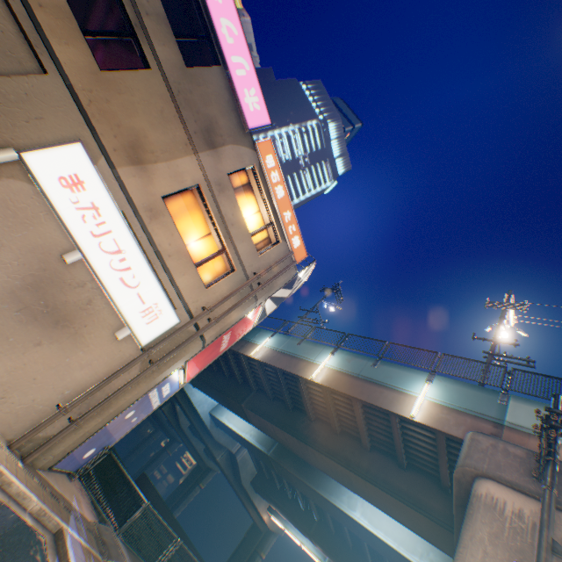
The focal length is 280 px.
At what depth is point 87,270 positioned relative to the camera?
8.29m

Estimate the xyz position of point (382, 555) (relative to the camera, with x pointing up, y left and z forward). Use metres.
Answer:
(-19.90, -7.35, 20.38)

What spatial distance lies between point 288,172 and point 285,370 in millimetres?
45113

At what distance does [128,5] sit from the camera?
28.5 feet

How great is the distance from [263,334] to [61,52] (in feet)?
54.0

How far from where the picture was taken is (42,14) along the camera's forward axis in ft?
24.0

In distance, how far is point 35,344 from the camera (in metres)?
7.56

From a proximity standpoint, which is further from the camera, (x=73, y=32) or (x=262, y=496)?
(x=262, y=496)

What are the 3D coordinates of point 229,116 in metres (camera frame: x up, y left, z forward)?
(6.67, 2.08, 11.38)

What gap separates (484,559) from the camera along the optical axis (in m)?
6.53

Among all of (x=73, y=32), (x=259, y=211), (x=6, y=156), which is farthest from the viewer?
(x=259, y=211)

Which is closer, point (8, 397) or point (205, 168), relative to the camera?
point (8, 397)

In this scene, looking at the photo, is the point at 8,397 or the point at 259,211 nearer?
the point at 8,397

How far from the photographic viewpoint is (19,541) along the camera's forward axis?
5.36m

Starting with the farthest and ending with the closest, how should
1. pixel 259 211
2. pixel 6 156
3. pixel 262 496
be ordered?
pixel 262 496 → pixel 259 211 → pixel 6 156

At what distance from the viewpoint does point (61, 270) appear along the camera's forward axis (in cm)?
787

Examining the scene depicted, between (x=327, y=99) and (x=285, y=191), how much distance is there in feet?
192

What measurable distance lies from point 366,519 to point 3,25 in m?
24.7

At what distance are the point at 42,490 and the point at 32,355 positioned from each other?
11.1 ft

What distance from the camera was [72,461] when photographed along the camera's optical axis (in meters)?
9.08

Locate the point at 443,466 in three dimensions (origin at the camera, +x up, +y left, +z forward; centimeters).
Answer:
(-717, -629, 1084)

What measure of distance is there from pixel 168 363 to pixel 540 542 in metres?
10.4

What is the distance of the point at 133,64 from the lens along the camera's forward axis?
955cm
